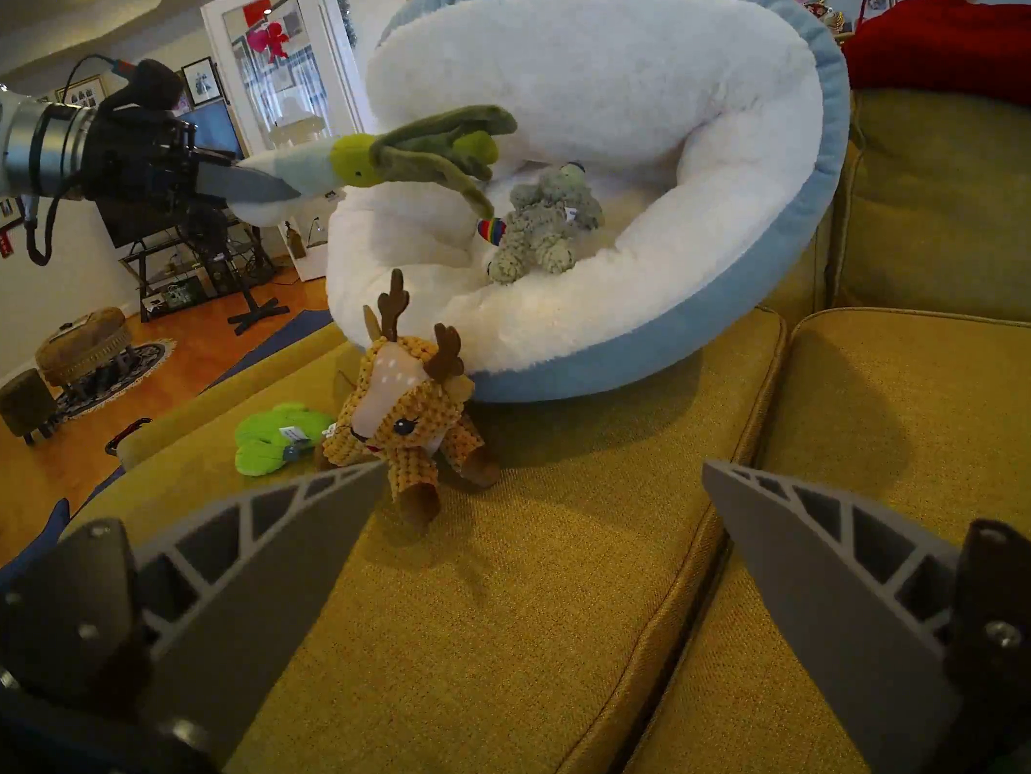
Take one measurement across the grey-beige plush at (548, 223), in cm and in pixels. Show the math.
True size ~ 9.0 cm
Endpoints: (499, 247), (597, 201)
Apparent size = sqrt((597 - 499)**2 + (247 - 201)**2) = 108 px
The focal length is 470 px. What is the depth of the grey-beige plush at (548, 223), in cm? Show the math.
Depth = focal length * true size / apparent size = 470 * 9.0 / 108 = 39.2 cm
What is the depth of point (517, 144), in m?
0.412
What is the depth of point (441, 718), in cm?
21.0
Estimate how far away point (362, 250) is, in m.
0.489
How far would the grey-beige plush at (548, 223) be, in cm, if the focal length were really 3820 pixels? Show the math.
Depth = focal length * true size / apparent size = 3820 * 9.0 / 108 = 318.3 cm
